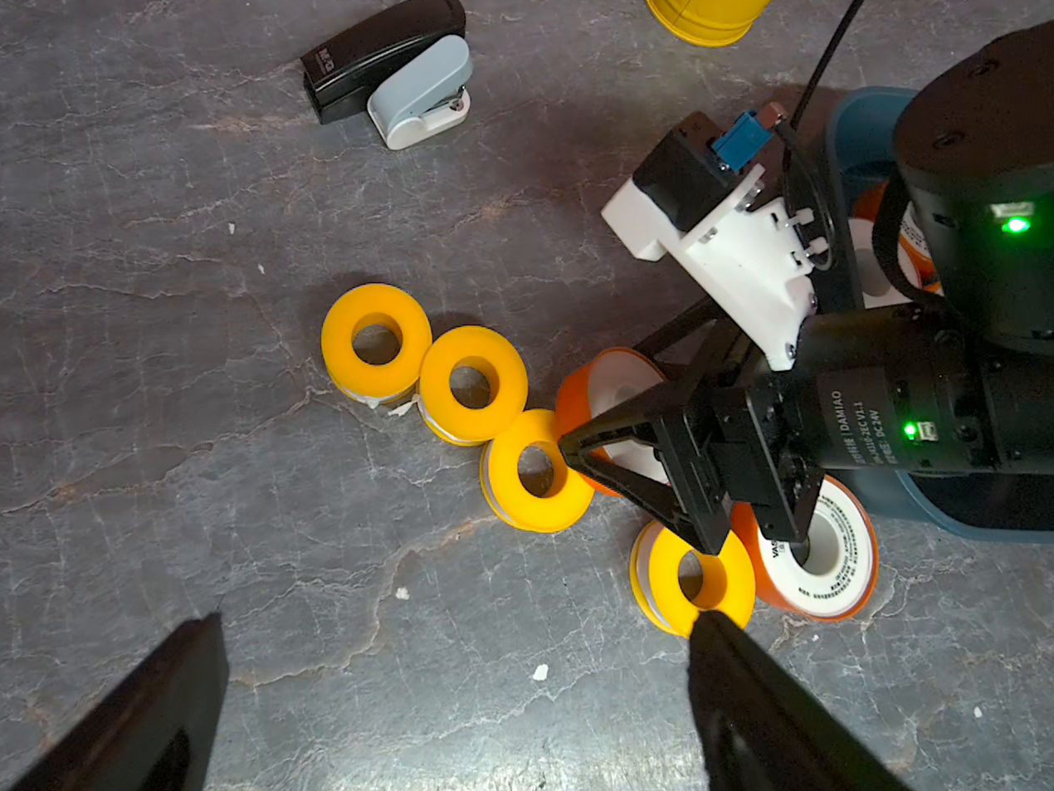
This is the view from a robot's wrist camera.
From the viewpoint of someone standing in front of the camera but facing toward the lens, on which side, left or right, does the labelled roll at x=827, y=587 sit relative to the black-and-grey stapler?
Left
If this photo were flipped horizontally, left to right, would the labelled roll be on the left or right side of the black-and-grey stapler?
Left
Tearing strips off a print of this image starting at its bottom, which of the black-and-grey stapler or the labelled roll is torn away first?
The labelled roll
